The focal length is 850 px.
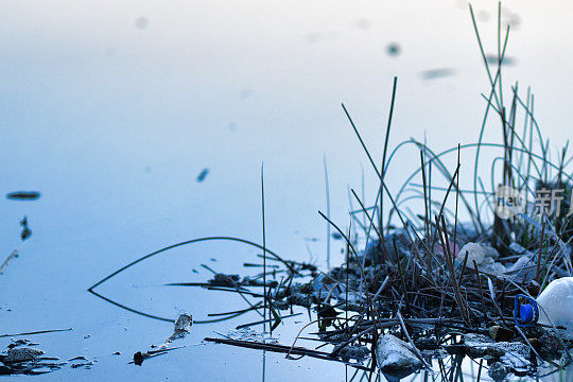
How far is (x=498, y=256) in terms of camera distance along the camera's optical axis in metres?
2.27

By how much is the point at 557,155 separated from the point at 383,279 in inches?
28.5

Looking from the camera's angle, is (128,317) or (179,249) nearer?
(128,317)

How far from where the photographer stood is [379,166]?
9.51 feet

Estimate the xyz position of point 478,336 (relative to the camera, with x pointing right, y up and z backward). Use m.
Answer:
(0.43, -0.33, -1.89)

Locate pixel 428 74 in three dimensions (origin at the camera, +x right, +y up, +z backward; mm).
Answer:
(655, 537, -3931)

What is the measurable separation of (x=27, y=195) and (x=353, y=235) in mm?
1129

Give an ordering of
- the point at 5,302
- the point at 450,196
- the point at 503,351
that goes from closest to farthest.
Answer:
the point at 503,351 < the point at 5,302 < the point at 450,196

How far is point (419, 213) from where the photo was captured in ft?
8.44

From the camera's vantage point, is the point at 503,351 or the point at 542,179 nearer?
the point at 503,351

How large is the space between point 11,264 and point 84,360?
629 mm

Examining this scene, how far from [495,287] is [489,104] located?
48 centimetres

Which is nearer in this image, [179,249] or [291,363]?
[291,363]

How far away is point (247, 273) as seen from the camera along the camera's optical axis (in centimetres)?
232

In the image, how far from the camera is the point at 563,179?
2425 millimetres

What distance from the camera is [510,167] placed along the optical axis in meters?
2.32

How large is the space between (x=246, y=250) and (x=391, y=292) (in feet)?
1.77

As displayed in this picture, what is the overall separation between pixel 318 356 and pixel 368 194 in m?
0.94

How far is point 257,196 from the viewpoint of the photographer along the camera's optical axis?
2.83 metres

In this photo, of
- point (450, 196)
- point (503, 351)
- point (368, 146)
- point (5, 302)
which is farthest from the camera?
point (368, 146)

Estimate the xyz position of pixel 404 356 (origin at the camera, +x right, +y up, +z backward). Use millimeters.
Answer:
(251, -349, -1793)

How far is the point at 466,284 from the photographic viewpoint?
2087mm

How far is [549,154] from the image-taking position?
2.55 metres
